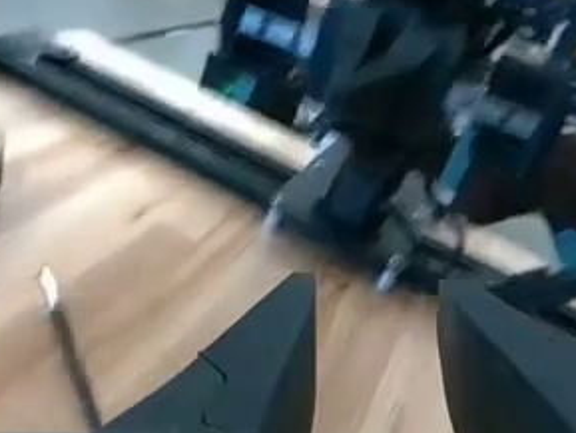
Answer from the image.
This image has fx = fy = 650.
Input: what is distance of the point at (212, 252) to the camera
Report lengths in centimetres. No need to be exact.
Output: 49 centimetres
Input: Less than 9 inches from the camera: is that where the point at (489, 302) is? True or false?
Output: True
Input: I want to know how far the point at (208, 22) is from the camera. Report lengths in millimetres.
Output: 4078 millimetres
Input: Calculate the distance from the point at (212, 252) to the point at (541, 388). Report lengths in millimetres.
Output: 428 millimetres
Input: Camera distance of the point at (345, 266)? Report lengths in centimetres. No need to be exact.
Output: 54 centimetres
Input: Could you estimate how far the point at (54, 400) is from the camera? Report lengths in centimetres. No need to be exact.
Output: 33 centimetres
